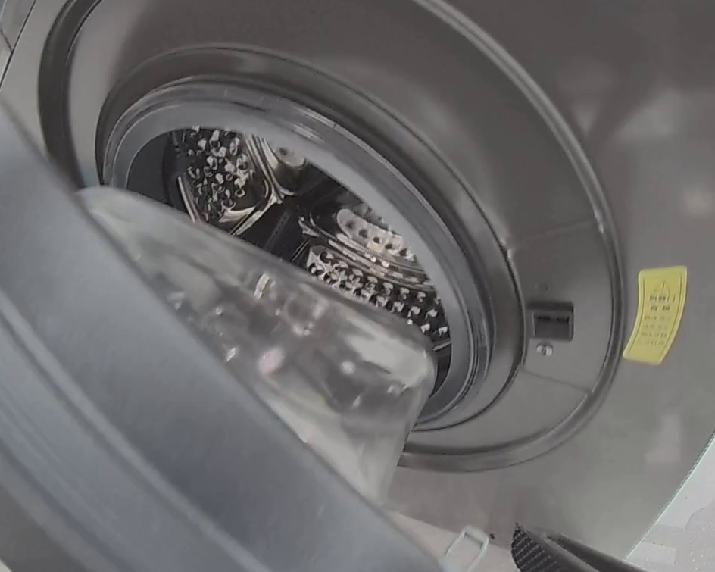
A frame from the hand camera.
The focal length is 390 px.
Along the camera's viewing axis, point (x=478, y=182) is 14.2 cm out.
Point (x=510, y=53) appears at a camera distance of 10.4 cm.
The distance between the lens and point (x=111, y=47) is 16.3 cm.
The depth at point (x=444, y=406) is 26.2 cm.
